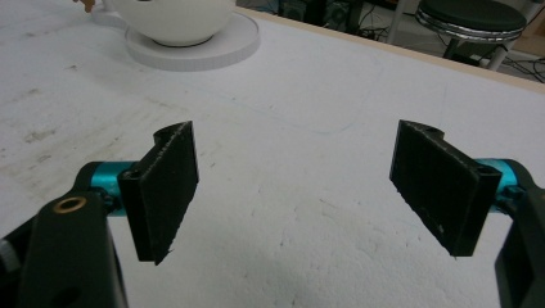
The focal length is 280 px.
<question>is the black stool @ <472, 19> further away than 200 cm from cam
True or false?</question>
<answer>False</answer>
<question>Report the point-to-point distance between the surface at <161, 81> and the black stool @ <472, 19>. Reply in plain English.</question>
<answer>Somewhere around 96.0 cm.</answer>
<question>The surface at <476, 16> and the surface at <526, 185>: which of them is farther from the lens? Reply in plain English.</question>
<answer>the surface at <476, 16></answer>
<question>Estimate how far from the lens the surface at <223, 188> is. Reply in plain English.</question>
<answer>The camera is 19.4 cm from the surface at <223, 188>.</answer>
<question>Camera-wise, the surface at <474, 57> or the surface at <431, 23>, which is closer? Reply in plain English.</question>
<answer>The closer one is the surface at <431, 23>.</answer>
